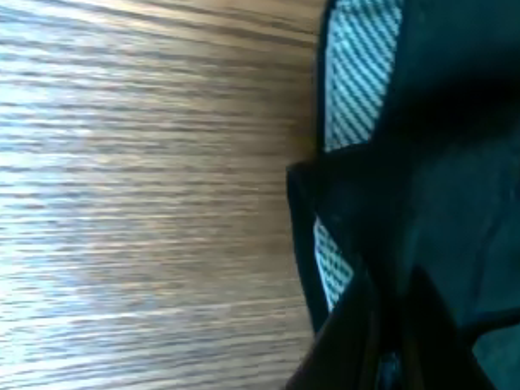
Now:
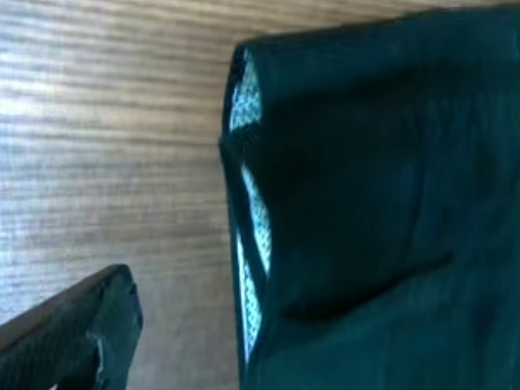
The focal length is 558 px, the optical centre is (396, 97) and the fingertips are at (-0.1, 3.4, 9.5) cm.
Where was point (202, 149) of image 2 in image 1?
[304, 50]
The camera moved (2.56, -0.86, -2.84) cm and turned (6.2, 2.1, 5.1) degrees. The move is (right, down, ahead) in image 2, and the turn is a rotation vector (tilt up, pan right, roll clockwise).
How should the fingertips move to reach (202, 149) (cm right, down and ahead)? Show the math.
In image 1: (304, 50)
Lens distortion: small
Corrected for the turn = (304, 50) rotated by (-6.2, -2.1, -5.1) degrees = (282, 120)
Disparity in x = 282 - 202 = 80 px
Pixels from centre = 282 - 396 = -114 px
Depth = (focal length * move right - pixels from centre * move ahead) / disparity = (558 * 2.56 - (-114) * (-2.84)) / 80 = (1428.48 - 323.76) / 80 = 1104.72 / 80 = 13.8 cm
Right of the camera = (x - centre x) * depth / focal length = (202 - 396) * 13.8 / 558 = -4.8 cm
Down from the camera = (y - centre y) * depth / focal length = (149 - 97) * 13.8 / 558 = 1.3 cm
From the fingertips = (right, down, depth) - fingertips = (-4.8, 1.3, 13.8) - (-0.1, 3.4, 9.5) = (-4.7, -2.1, 4.3) cm
Is that point where the fingertips would close? no
